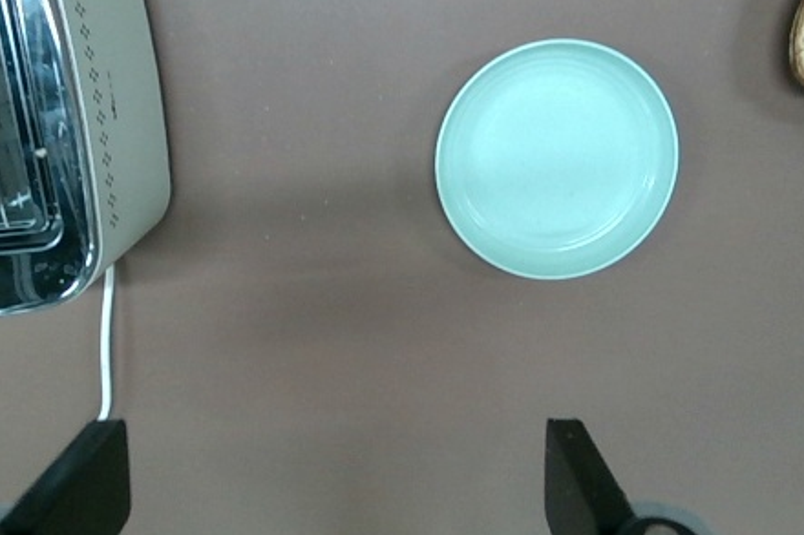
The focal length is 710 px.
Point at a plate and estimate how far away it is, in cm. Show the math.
Position in the image: (558, 139)
Edge pixels: (435, 158), (677, 158)
Apparent size = 677 - 435 = 242 px
Actual size ≈ 19.9 cm
Distance from the camera = focal length * actual size / apparent size = 710 * 19.9 / 242 = 58.4 cm
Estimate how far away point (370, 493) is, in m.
0.65
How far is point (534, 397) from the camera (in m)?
0.64
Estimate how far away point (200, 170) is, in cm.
59.4
